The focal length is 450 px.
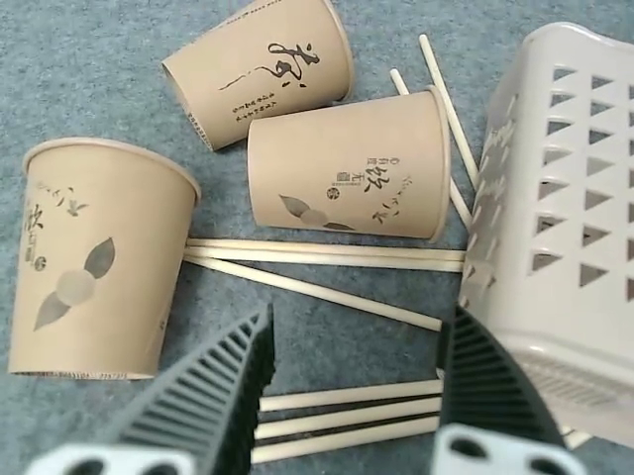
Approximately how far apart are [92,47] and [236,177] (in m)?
0.109

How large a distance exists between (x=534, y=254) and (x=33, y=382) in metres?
0.188

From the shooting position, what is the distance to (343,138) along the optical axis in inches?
6.81

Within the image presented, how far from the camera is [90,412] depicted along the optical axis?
17.0cm

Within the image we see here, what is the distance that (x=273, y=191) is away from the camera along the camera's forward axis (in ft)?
0.577

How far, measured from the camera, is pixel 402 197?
0.173 meters

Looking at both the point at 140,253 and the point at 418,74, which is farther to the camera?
the point at 418,74

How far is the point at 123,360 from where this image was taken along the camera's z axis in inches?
5.97

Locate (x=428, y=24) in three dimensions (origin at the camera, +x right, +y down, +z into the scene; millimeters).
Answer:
(70, -120, 261)

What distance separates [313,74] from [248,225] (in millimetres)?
72

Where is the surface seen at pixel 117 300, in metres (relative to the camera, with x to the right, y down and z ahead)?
(-0.064, 0.023, 0.153)

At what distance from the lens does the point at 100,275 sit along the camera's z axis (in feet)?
0.492

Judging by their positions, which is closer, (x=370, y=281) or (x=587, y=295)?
(x=587, y=295)

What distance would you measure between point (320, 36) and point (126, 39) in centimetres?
11.4

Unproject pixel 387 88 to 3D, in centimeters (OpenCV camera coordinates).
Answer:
(4.3, -7.7, 24.1)

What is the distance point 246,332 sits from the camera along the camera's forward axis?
0.113 metres

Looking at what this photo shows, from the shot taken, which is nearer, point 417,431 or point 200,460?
point 200,460

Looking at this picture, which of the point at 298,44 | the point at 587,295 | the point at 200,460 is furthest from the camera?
the point at 298,44

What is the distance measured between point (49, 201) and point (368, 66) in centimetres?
17.1

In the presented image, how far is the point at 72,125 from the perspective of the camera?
8.59 inches

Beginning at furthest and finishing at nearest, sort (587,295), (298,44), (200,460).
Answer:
(298,44)
(587,295)
(200,460)

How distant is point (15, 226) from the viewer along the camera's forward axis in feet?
0.646

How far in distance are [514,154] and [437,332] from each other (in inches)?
3.13
